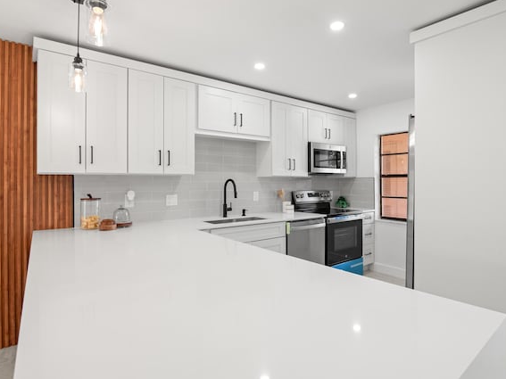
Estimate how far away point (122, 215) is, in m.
2.662
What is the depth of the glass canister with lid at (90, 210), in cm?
260.5
